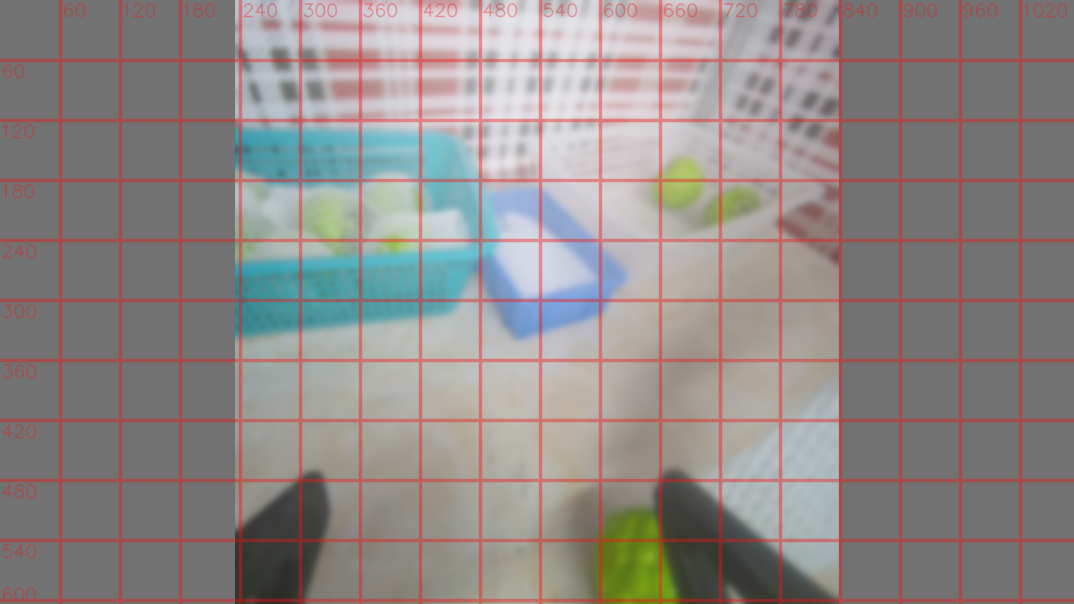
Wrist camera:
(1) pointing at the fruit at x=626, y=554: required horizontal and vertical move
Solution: 0.079 m right, 0.126 m down
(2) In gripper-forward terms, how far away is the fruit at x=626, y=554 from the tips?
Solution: approximately 0.051 m
